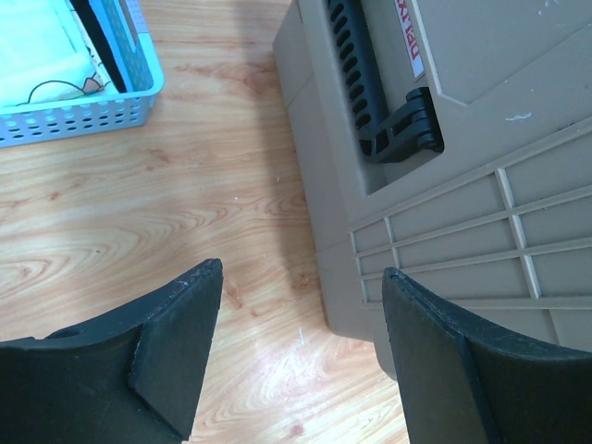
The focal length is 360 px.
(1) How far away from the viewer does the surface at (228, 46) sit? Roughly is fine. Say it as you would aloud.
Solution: Forty-eight centimetres
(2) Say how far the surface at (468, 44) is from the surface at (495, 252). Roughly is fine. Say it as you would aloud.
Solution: Nine centimetres
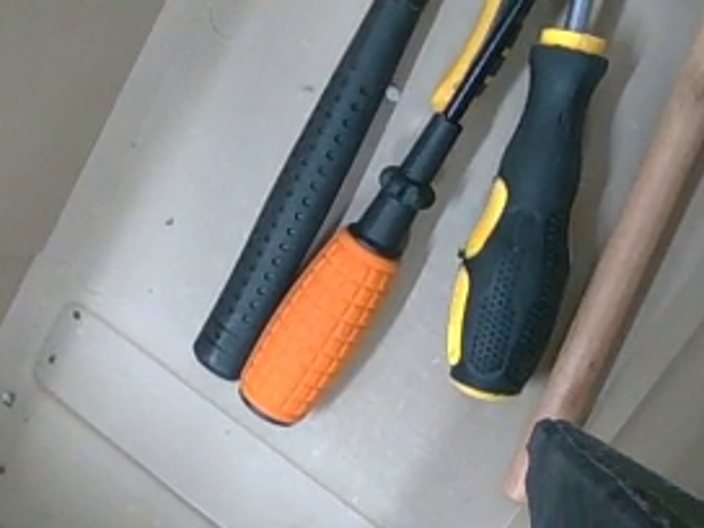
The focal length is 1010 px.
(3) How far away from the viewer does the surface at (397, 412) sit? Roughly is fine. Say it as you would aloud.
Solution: Thirty-two centimetres
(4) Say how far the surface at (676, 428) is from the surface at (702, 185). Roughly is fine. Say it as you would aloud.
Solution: Ten centimetres
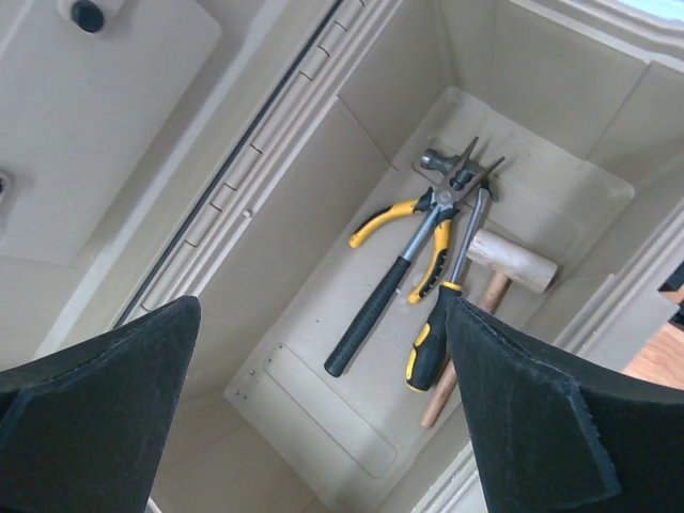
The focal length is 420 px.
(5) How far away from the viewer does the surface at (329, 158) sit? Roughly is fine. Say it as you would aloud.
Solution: Thirty-two centimetres
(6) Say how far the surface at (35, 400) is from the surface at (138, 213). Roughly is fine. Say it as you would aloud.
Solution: Twenty-four centimetres
